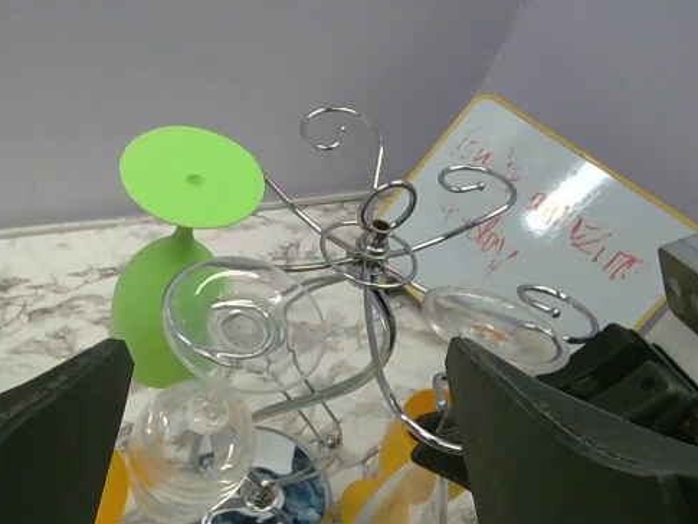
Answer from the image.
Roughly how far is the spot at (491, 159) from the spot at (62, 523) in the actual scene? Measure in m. 0.740 m
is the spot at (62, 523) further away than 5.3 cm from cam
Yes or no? Yes
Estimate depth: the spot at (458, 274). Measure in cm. 76.3 cm
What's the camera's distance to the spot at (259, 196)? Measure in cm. 30.1 cm
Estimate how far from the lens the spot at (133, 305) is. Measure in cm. 34.9 cm
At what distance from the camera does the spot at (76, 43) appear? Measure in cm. 54.6 cm
